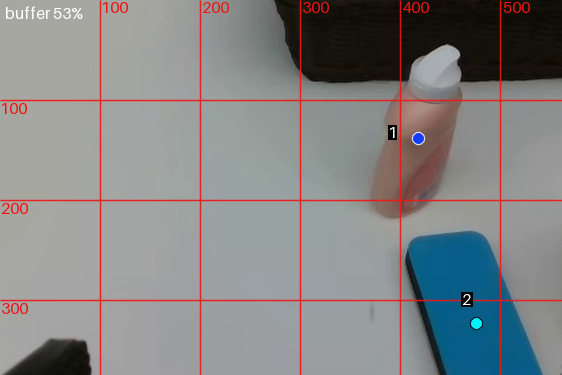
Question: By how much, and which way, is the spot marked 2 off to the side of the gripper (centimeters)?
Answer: right by 9.5

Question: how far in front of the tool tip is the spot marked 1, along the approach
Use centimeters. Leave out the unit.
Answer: 28.7

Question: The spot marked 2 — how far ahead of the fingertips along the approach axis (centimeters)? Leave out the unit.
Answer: 24.3

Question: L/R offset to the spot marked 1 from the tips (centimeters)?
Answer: right by 6.3

